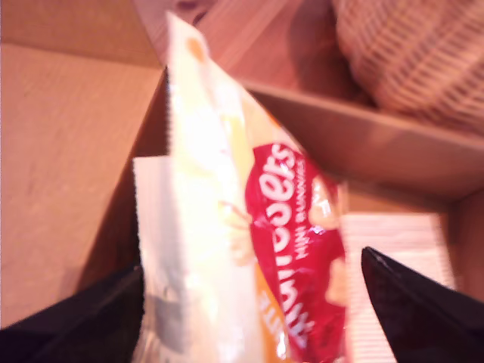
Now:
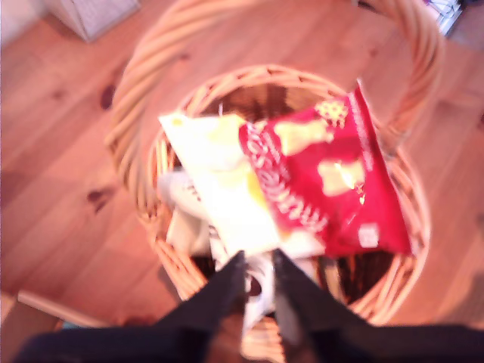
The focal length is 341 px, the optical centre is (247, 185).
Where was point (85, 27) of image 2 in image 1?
out of view
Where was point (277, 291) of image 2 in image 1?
on the gripper
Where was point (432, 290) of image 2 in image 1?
out of view
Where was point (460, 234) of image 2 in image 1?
out of view
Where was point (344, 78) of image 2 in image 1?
out of view
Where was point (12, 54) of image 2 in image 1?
out of view
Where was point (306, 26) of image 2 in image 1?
out of view
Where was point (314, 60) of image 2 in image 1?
out of view
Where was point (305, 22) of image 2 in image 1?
out of view
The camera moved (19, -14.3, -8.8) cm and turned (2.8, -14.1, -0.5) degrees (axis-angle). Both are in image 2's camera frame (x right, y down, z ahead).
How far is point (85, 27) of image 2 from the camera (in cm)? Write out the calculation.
Match in image 1: out of view, so can't triangulate
Estimated depth ≈ 48.6 cm
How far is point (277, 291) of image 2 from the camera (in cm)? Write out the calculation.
Match in image 1: it moves with the camera, so can't triangulate
Estimated depth ≈ 11.2 cm
